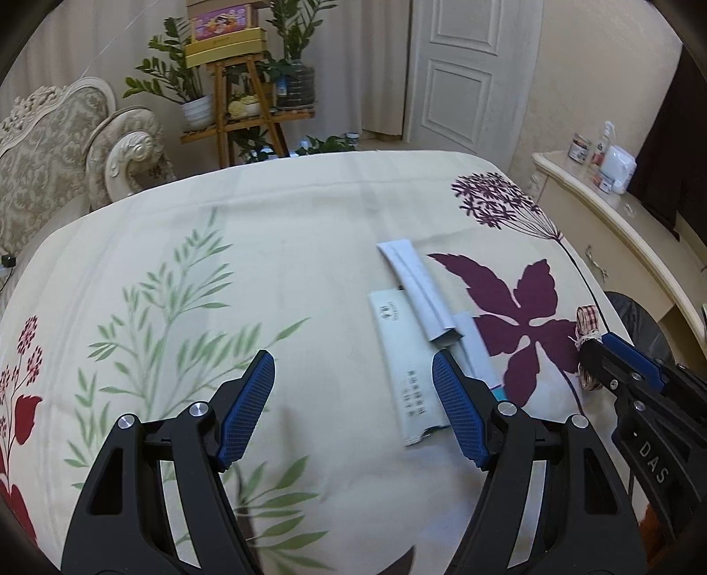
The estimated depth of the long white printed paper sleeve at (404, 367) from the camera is 5.1 in.
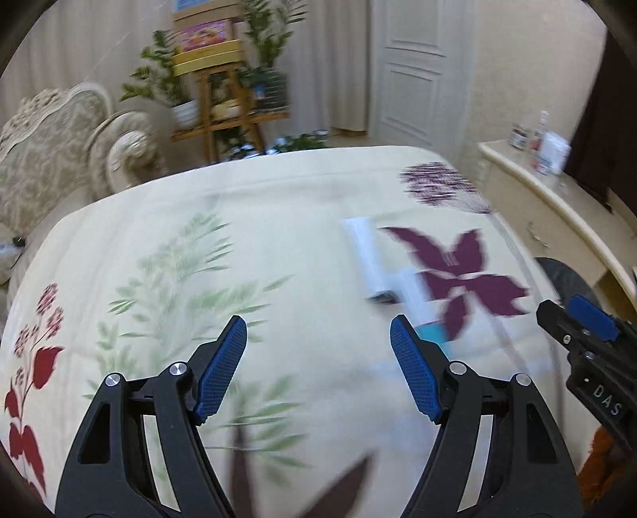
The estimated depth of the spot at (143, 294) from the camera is 7.0 in.
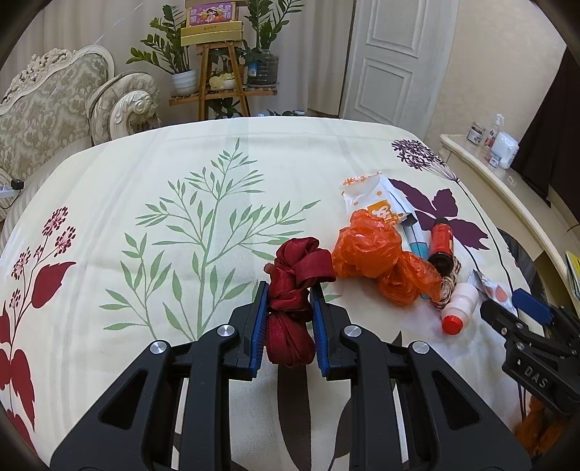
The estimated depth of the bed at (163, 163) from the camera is 9.6 in.
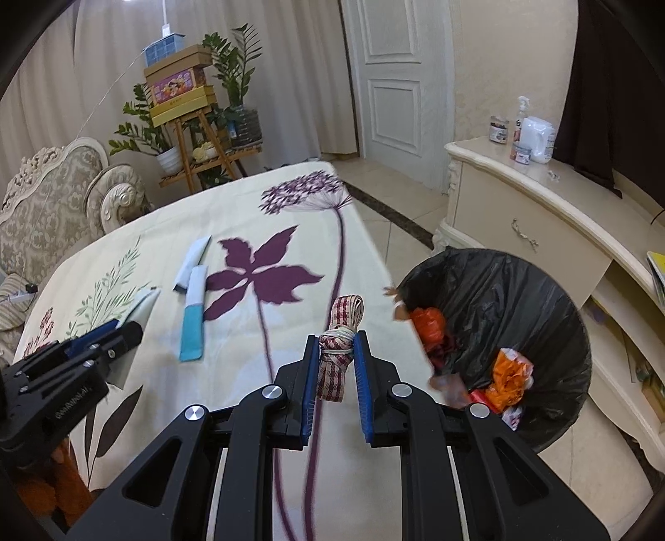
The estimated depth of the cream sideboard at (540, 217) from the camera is 21.3 in.
